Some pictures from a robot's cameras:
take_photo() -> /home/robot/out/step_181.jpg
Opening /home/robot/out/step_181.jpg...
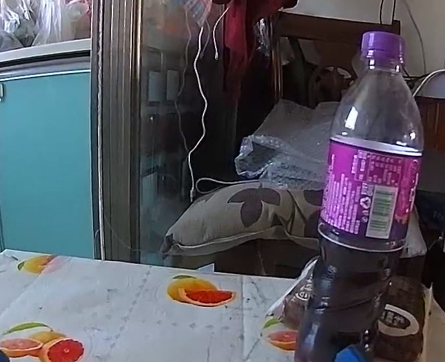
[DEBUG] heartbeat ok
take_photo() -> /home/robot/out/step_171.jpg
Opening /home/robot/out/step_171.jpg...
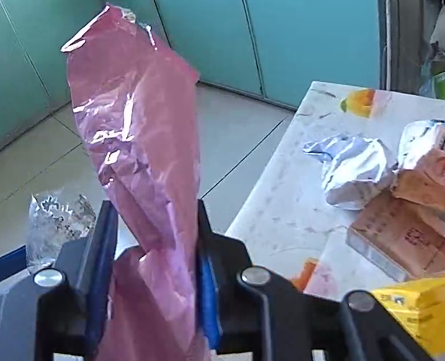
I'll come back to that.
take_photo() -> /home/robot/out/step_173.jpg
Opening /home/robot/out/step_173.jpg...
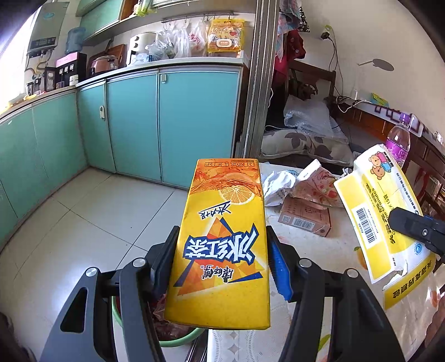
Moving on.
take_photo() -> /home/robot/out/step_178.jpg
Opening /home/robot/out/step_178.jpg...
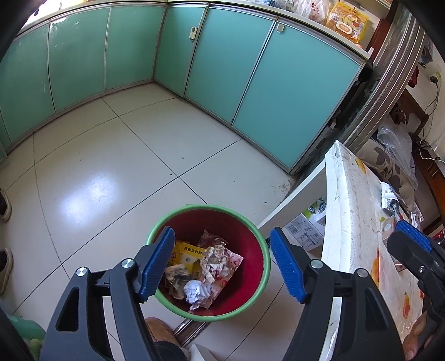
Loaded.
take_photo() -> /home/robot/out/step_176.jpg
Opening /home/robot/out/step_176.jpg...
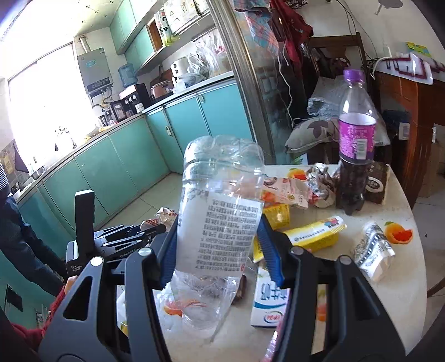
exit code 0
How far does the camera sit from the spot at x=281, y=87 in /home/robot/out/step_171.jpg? 103 cm, roughly.
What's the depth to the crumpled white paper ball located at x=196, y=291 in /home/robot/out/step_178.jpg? I'd estimate 28 cm.
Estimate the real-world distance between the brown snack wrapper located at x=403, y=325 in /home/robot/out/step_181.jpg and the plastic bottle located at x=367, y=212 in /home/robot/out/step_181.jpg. ~14 cm
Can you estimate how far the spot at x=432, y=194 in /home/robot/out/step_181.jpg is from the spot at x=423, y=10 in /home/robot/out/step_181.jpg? They're about 57 cm apart.
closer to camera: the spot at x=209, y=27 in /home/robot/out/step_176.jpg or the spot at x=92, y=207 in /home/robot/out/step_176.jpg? That would be the spot at x=92, y=207 in /home/robot/out/step_176.jpg.
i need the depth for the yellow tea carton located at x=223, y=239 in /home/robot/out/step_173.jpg 9 cm or so.
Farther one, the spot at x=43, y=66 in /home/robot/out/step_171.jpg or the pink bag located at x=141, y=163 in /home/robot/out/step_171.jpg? The farther one is the spot at x=43, y=66 in /home/robot/out/step_171.jpg.
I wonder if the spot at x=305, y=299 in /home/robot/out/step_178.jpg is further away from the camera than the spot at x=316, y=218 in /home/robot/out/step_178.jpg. No.
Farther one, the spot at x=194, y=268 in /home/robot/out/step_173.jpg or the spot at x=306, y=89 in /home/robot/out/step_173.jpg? Farther: the spot at x=306, y=89 in /home/robot/out/step_173.jpg
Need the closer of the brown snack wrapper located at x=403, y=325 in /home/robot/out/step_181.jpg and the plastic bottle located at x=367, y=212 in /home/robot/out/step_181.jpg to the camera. Going with the plastic bottle.
